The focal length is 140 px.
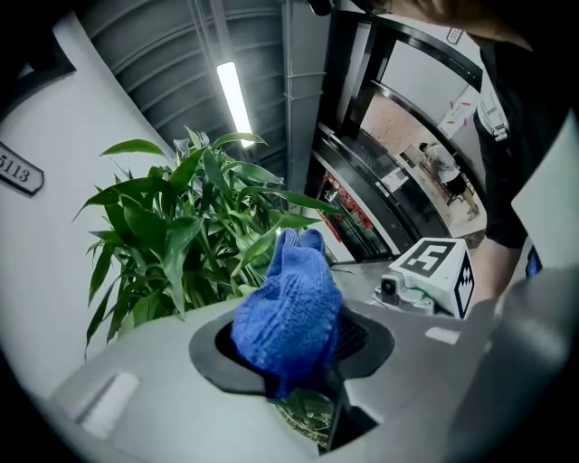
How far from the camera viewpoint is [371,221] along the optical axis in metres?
2.719

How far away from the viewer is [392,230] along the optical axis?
1.968 meters

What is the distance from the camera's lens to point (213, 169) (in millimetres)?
265

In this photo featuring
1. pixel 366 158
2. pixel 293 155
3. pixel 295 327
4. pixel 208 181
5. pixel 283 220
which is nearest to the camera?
pixel 295 327

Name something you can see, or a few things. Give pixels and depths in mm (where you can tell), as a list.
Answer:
- cloth (289, 307): 67 mm
- leaves (181, 234)

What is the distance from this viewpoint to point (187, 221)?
0.506 feet

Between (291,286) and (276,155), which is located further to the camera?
(276,155)

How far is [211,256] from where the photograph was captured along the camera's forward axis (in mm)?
249

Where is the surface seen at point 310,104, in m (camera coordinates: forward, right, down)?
(1.640, 0.346, -1.894)

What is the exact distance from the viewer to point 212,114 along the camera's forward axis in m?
1.343

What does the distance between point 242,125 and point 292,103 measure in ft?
2.494

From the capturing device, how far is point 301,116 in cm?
178.7

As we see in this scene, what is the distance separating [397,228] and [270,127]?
8.839 ft

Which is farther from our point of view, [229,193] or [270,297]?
[229,193]

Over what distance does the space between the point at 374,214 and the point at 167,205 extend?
107.79 inches

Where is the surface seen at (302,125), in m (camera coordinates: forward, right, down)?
(1.968, 0.245, -1.738)

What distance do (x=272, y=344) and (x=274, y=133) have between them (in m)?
2.810

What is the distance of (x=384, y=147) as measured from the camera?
5.984 feet
